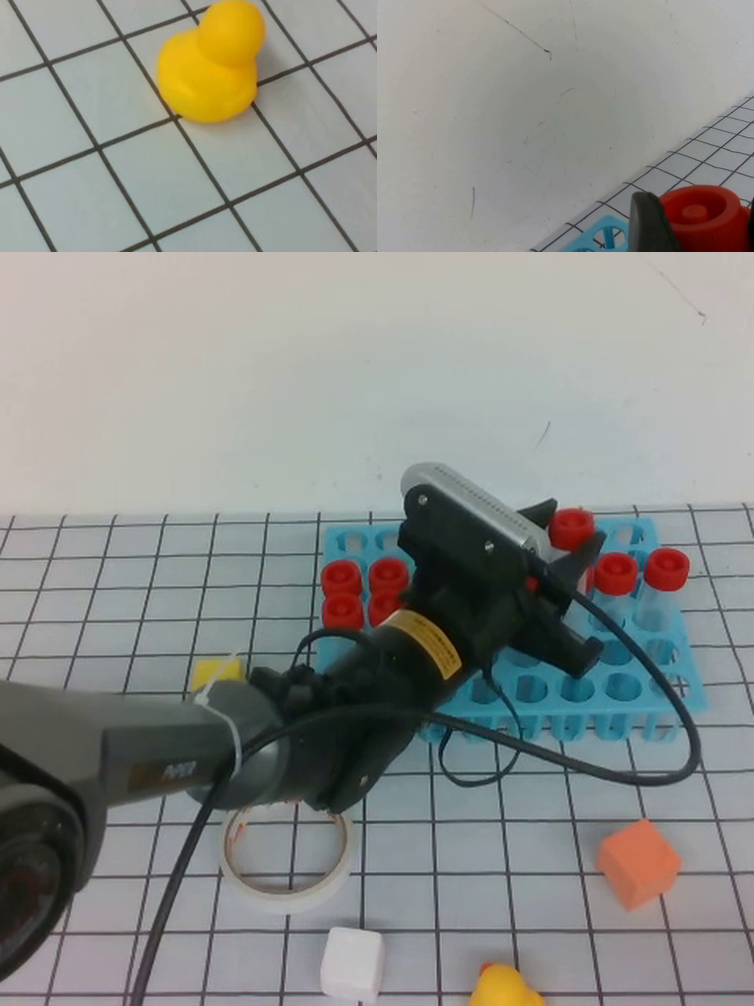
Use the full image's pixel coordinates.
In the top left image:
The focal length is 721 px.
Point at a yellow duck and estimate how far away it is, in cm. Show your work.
Location: (214, 64)
Edges: (200, 123), (217, 3)
Size in the image = √((217 − 200)² + (123 − 3)²) = 121 px
Actual size ≈ 6.3 cm
Distance from the camera = focal length × actual size / size in the image = 721 × 6.3 / 121 = 37.5 cm
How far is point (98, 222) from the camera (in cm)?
36.7
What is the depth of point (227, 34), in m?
0.366
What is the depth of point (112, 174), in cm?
38.0
